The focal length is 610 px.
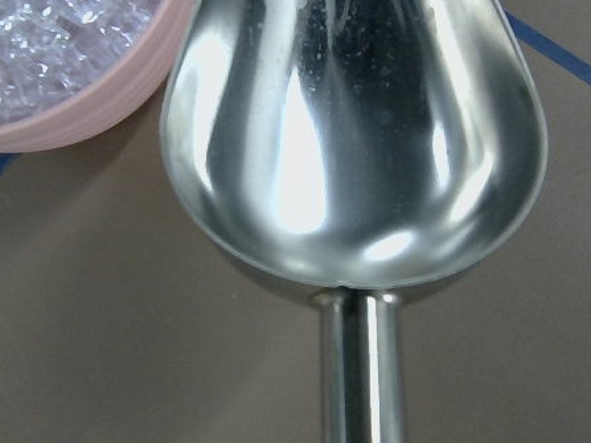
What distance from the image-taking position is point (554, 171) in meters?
0.329

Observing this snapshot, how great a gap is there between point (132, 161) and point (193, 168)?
202 mm

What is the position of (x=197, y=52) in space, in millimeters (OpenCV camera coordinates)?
(-29, -50, 180)

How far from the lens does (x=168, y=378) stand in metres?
0.327

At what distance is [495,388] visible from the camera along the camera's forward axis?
0.309 metres

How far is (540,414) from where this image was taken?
0.996 ft

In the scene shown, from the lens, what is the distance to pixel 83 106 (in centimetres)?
27.1

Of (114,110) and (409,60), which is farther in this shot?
(114,110)

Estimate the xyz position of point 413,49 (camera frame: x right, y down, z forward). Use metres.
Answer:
(0.036, -0.053, 0.187)

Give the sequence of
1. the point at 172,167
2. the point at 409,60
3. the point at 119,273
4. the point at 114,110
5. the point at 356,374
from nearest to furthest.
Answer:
the point at 356,374, the point at 172,167, the point at 409,60, the point at 114,110, the point at 119,273

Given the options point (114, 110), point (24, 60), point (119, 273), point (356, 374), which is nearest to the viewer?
point (356, 374)

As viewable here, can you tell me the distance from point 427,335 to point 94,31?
0.230 meters

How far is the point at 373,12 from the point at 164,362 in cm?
22.0

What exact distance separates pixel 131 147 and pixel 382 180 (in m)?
0.219

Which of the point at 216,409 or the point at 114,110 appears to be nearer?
the point at 114,110

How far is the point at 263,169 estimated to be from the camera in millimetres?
178

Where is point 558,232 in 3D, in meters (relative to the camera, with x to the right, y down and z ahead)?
(0.140, 0.006, 0.322)

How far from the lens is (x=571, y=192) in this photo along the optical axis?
0.326 metres

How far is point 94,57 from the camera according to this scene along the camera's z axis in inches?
12.13

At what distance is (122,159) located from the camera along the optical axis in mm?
359

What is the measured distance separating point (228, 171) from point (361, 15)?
66mm

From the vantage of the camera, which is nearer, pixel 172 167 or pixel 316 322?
pixel 172 167

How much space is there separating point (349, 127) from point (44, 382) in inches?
9.54
